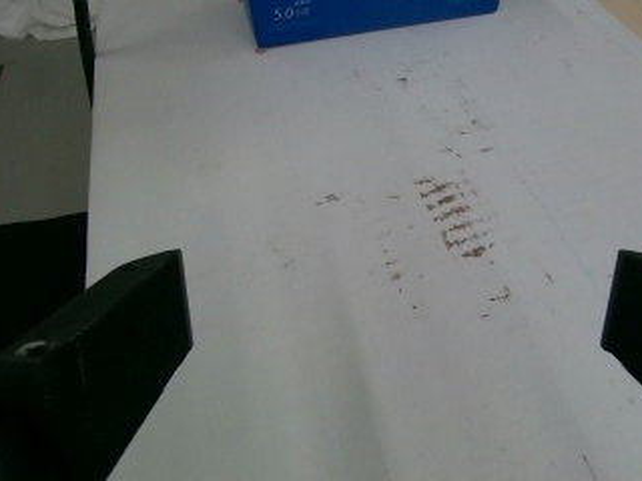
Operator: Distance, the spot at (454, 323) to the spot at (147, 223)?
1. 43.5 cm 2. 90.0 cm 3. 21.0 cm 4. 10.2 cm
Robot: 3
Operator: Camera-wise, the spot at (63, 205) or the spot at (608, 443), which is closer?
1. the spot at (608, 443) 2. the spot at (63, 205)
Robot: 1
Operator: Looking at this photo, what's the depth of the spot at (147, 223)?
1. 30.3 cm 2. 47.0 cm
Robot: 1
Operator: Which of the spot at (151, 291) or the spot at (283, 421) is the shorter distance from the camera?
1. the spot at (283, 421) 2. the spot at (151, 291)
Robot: 2
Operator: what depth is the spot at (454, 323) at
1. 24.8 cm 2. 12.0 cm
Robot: 1
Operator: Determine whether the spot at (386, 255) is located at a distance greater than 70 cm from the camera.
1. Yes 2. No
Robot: 2
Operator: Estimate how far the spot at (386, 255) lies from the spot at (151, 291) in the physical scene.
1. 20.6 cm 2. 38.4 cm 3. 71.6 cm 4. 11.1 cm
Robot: 1
